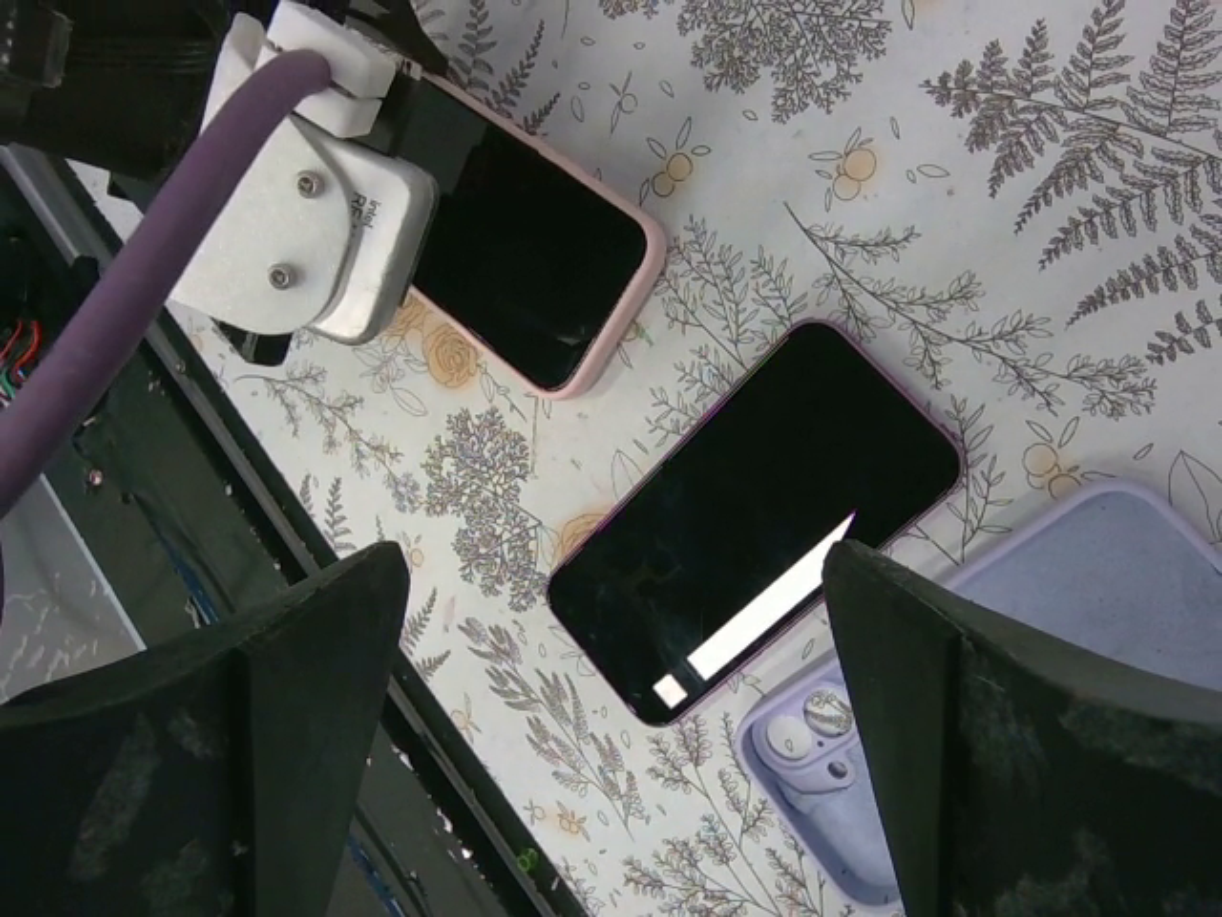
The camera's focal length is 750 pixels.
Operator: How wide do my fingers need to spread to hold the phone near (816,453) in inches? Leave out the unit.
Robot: 2.7
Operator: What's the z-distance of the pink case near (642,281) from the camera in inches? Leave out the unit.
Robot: 10.0
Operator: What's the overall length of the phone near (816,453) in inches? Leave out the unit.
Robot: 5.7
